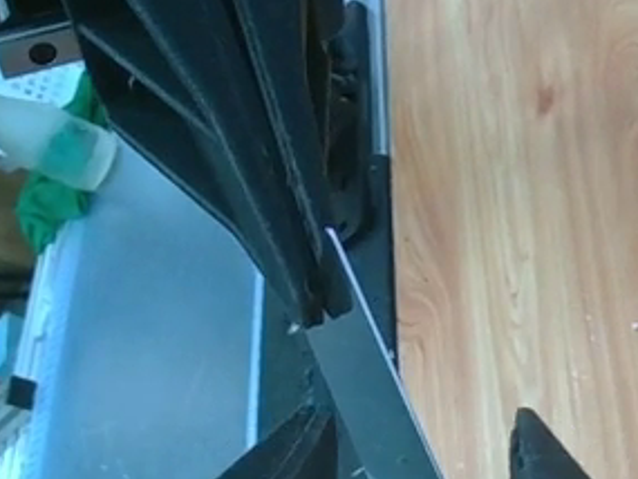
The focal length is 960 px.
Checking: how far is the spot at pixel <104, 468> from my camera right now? Approximately 73 cm
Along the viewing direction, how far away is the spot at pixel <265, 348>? Approximately 59 cm
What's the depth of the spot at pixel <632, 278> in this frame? Approximately 37 cm
